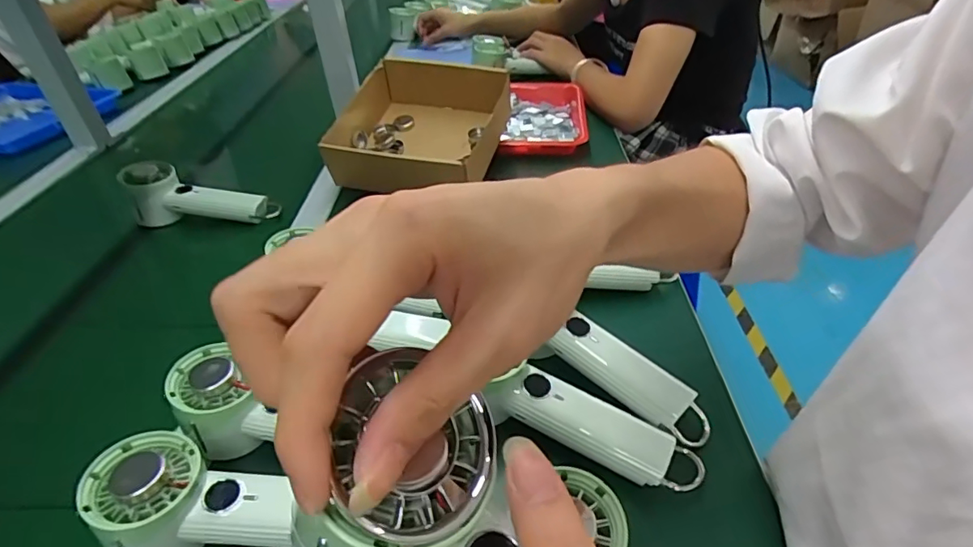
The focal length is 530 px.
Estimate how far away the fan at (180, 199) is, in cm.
67.5
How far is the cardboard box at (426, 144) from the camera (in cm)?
73.0
